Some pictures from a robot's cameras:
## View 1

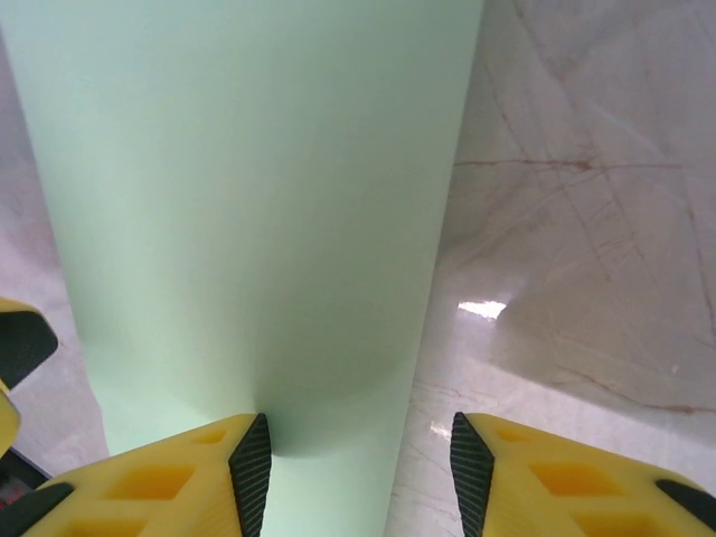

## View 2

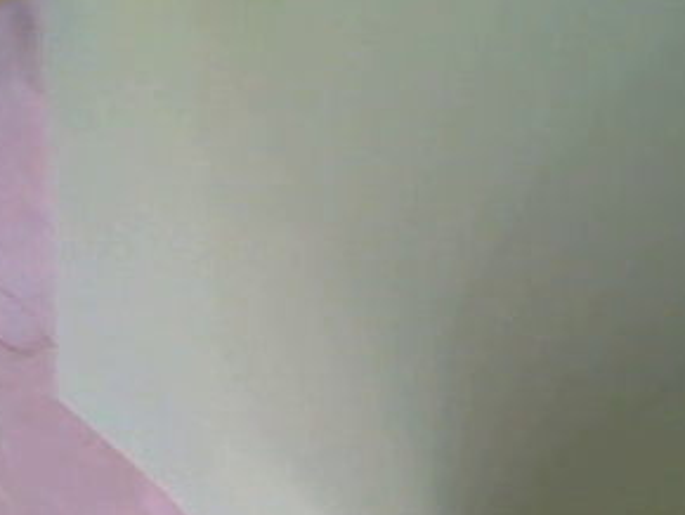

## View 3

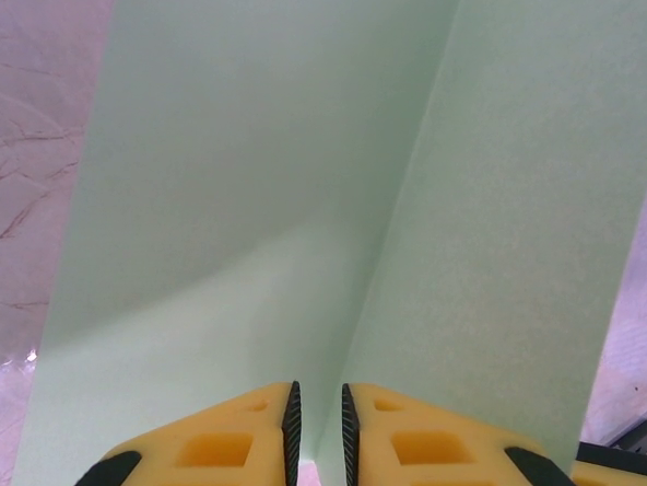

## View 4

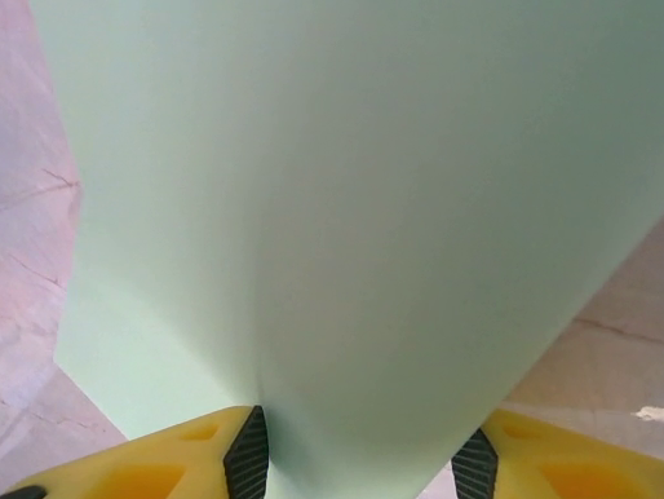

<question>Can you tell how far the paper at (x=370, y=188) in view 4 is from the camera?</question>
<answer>75 mm.</answer>
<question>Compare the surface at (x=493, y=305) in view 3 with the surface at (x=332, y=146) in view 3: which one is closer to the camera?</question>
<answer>The surface at (x=493, y=305) in view 3.</answer>
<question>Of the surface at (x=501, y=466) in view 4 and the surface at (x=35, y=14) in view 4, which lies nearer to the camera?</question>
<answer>The surface at (x=501, y=466) in view 4.</answer>
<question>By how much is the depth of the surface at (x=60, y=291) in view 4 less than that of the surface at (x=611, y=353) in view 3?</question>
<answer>178 mm.</answer>
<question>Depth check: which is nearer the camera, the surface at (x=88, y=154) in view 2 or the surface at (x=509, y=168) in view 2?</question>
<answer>The surface at (x=509, y=168) in view 2.</answer>
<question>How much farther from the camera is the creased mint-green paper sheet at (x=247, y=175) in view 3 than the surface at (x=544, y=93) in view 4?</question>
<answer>60 mm.</answer>
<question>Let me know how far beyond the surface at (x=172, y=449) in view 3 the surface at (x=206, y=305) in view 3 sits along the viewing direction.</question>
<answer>59 mm.</answer>
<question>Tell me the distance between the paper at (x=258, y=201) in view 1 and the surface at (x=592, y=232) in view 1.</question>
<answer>72 mm.</answer>
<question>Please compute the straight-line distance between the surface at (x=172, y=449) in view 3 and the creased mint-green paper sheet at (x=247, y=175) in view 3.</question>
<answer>74 mm.</answer>
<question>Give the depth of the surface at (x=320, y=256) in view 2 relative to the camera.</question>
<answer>93 mm.</answer>
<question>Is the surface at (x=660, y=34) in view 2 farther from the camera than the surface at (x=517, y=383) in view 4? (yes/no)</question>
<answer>No.</answer>
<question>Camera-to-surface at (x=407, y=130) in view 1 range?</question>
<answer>90 mm.</answer>
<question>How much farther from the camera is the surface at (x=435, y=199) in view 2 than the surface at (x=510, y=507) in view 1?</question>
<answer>21 mm.</answer>
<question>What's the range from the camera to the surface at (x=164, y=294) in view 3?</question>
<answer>115 mm.</answer>
